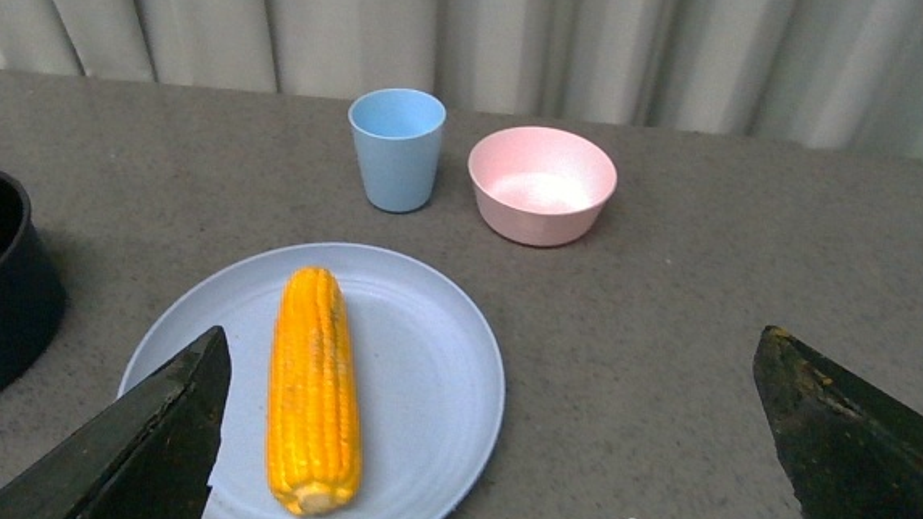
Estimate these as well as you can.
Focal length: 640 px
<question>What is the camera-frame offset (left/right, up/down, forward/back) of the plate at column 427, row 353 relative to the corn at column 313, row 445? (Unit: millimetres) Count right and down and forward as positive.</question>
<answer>(57, -22, 101)</answer>
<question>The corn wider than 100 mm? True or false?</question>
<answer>false</answer>
